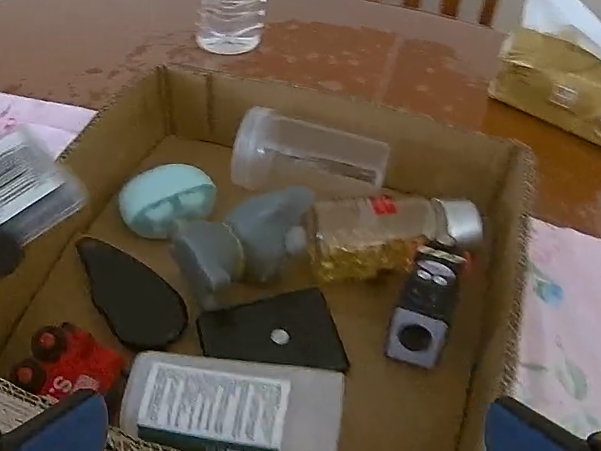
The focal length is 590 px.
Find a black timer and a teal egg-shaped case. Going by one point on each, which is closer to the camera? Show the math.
Black timer: pixel (275, 333), depth ≈ 28.9 cm
Teal egg-shaped case: pixel (169, 199), depth ≈ 33.5 cm
Depths: 28.9 < 33.5
Answer: black timer
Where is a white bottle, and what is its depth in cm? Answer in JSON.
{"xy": [232, 412], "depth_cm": 21.0}
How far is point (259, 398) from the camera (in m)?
0.213
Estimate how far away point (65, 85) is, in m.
0.475
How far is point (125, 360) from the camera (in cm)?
27.0
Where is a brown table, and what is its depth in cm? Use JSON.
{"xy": [66, 14], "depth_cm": 56.8}
